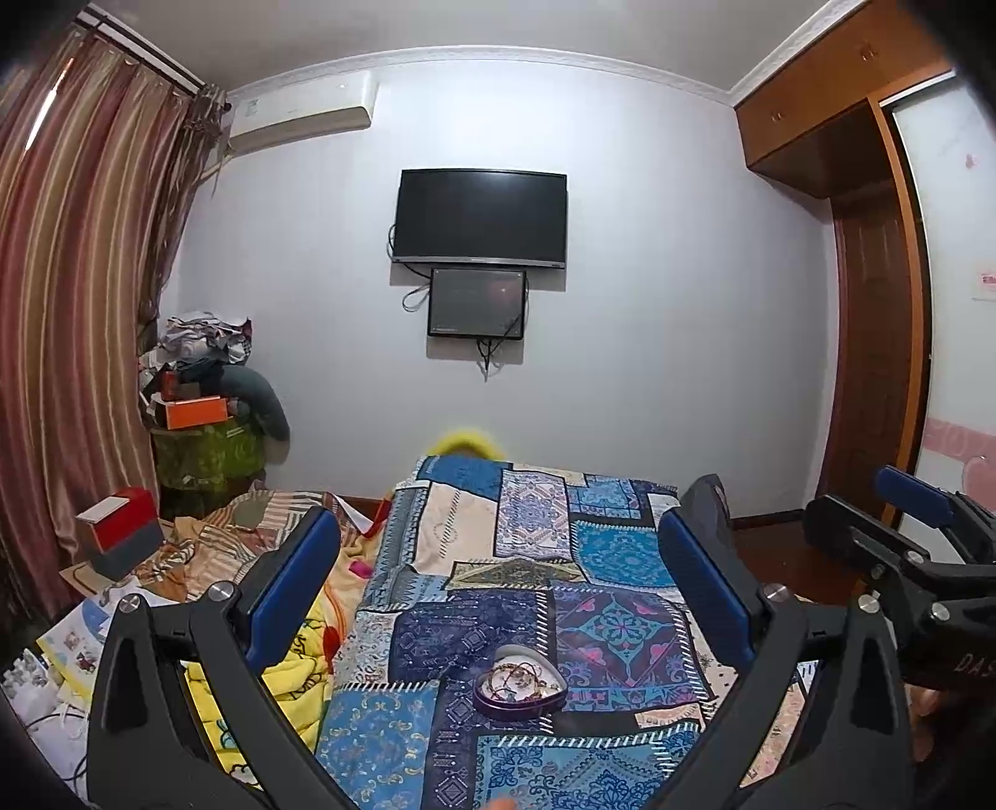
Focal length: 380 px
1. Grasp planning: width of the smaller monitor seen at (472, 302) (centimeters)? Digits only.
39
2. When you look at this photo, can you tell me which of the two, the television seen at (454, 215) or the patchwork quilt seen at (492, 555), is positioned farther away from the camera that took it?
television
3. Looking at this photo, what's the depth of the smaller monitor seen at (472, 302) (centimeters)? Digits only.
153
